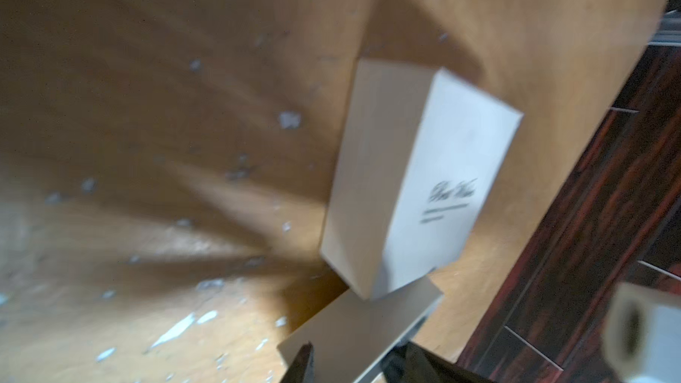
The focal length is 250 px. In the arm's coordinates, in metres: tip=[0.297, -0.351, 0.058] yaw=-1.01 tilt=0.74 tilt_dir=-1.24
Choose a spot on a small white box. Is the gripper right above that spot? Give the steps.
Small white box: pixel (429, 132)
Spot straight below the gripper: (291, 282)
Offset right in the image ≈ 0.039 m
Offset up in the image ≈ 0.068 m
Image right, in the arm's axes = (cos(yaw), sin(yaw)) = (cos(-1.01), sin(-1.01)) = (0.532, -0.847)
Image up, in the arm's axes = (-sin(yaw), cos(yaw)) = (0.847, 0.532)
Move = offset right · image right + offset up · image up = 0.039 · (0.532, -0.847) + 0.068 · (0.847, 0.532) = (0.078, 0.003) m
Target = tip + move = (0.297, -0.351) + (0.078, 0.003) = (0.375, -0.348) m
Distance to move = √(0.078² + 0.003²) = 0.078 m
Lined up (within 0.02 m)? 0.078 ≥ 0.02, so no
